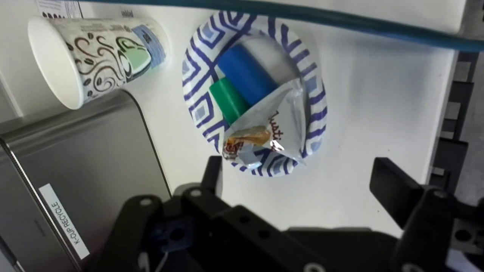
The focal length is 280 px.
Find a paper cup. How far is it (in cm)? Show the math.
Pixel: (95, 53)
Endpoints: (97, 97), (98, 18)
Size in the image = sqrt((98 - 97)**2 + (97 - 18)**2) = 79 px
Physical size ~ 7.6 cm
Distance from the camera = focal length * physical size / size in the image = 280 * 7.6 / 79 = 26.9 cm
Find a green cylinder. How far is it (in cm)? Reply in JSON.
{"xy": [234, 106], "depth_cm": 26.5}
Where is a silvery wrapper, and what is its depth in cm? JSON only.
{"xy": [269, 127], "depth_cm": 21.0}
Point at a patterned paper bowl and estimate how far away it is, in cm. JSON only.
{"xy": [229, 27], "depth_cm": 22.0}
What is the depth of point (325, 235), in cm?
9.3
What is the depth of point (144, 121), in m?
0.440
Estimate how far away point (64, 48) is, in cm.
23.5
